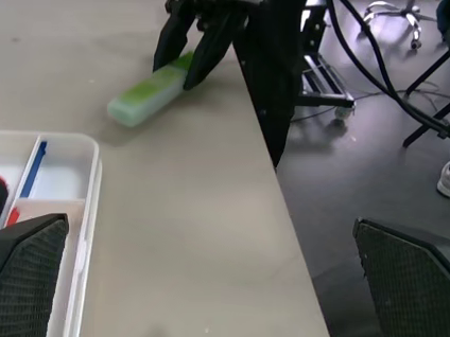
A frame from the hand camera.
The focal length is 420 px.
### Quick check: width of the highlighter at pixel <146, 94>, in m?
0.026

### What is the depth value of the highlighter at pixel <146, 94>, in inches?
12.7

